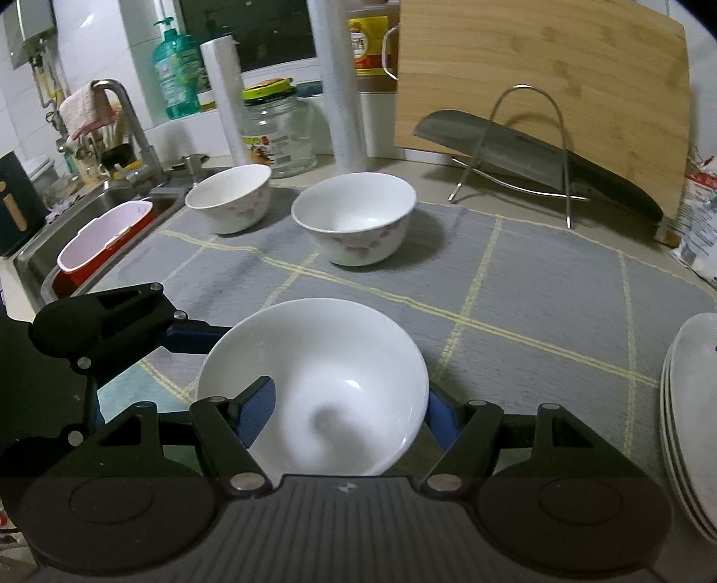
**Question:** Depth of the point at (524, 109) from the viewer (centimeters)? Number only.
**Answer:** 27.0

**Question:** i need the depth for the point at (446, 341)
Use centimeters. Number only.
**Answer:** 23.0

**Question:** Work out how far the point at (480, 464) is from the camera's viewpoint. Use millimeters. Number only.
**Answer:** 61

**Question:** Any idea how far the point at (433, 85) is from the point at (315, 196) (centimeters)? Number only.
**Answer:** 19.0

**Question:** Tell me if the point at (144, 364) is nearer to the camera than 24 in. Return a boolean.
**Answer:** true

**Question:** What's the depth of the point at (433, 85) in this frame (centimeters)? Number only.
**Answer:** 30.7

